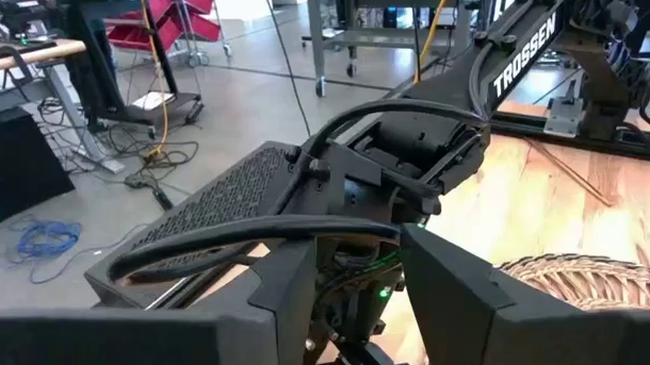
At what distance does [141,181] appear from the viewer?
2.062 m

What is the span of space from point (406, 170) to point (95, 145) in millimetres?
2526

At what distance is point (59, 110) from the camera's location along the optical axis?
2168mm

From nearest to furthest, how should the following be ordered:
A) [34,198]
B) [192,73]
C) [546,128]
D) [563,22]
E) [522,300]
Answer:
[522,300] → [563,22] → [546,128] → [34,198] → [192,73]

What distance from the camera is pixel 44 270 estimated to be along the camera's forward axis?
1.506 m

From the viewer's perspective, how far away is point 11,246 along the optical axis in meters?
1.667

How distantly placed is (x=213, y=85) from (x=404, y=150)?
3.672m

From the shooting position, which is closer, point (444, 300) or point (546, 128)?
point (444, 300)

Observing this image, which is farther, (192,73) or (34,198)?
(192,73)

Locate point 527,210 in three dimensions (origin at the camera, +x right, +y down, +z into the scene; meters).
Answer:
(0.290, 0.040, 0.486)

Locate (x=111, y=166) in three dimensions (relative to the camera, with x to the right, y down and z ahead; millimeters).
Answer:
(-1355, -101, 2194)

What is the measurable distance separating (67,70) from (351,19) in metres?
2.339

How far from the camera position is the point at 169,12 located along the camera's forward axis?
357.8 cm

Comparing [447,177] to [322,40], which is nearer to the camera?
[447,177]

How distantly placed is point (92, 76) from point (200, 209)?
2.010 meters

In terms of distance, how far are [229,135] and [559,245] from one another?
237.3 centimetres

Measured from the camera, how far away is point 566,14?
293 mm

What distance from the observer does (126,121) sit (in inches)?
99.65

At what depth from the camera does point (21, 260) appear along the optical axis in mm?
1579

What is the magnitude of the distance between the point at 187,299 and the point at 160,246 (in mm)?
356

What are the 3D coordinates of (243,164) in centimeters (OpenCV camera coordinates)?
(-22.8, -5.1, 97.3)

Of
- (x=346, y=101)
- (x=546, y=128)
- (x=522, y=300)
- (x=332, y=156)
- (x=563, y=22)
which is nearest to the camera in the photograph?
(x=522, y=300)

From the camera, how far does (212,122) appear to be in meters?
2.773
